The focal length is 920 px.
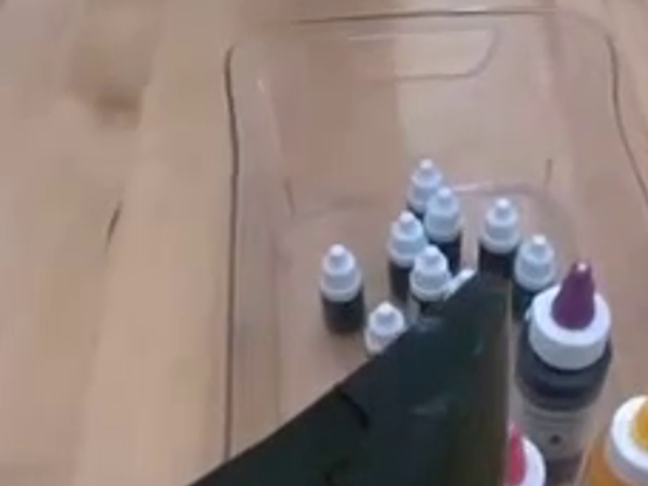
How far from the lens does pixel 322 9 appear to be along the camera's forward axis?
600 mm

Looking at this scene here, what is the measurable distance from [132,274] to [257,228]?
62 mm

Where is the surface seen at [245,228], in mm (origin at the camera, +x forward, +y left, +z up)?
(483, 36, 8)

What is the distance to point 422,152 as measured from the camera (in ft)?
1.68

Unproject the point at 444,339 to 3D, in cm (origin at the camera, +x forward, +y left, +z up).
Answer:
(8.6, -1.1, -0.9)

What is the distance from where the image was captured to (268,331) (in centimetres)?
44.2

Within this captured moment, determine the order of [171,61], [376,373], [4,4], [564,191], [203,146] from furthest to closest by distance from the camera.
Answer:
1. [4,4]
2. [171,61]
3. [203,146]
4. [564,191]
5. [376,373]

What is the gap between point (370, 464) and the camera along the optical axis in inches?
2.54

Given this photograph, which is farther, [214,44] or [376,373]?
[214,44]

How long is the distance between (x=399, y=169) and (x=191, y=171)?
109 mm

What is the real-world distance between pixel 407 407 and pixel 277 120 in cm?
47.0

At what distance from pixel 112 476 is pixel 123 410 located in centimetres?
3.0

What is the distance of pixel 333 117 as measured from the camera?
53.3 centimetres

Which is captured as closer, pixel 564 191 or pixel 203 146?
pixel 564 191

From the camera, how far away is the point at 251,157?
516mm

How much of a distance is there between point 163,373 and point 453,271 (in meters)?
0.14

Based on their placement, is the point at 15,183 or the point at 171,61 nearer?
the point at 15,183

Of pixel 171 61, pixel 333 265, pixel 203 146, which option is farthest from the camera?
pixel 171 61

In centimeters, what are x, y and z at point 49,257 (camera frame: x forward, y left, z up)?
(47.9, 12.6, -0.6)

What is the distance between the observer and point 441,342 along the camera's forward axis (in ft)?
0.28

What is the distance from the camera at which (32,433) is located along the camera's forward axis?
0.42 meters

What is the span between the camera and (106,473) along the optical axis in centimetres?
40.4

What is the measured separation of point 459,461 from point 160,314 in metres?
0.39
